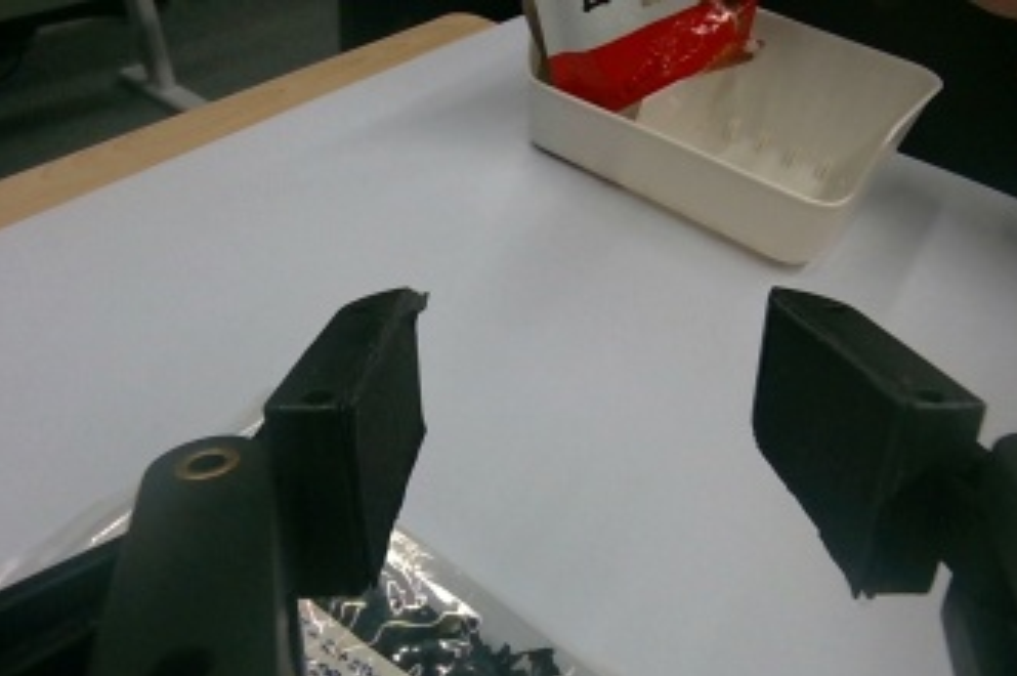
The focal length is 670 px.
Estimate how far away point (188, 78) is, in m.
1.749
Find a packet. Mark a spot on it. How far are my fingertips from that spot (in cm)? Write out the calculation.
Where the fingertips would meet: pixel (576, 340), depth: about 10.8 cm
Packet: pixel (622, 47), depth: about 42.1 cm
Ahead = object depth - fingertip depth = 42.1 - 10.8 = 31.3 cm
Right of the fingertips: about 4.3 cm
Down from the fingertips: about -19.9 cm
Distance = sqrt(ahead^2 + right^2 + down^2) = sqrt(31.3^2 + 4.3^2 + (-19.9)^2) = 37.3 cm
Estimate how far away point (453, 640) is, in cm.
21.5
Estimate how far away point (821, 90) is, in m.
0.455
